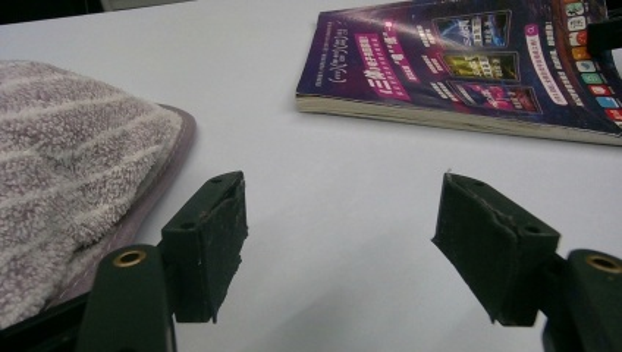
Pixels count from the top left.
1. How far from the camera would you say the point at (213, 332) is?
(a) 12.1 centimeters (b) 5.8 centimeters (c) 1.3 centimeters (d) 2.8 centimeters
a
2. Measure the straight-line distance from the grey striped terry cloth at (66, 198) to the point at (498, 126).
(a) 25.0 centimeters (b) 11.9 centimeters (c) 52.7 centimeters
a
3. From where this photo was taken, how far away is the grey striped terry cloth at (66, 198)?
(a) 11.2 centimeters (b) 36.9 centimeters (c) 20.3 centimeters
a
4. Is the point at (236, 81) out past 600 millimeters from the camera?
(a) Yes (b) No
b
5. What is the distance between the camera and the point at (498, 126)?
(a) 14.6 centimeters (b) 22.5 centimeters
b
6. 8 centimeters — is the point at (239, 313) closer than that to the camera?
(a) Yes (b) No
b
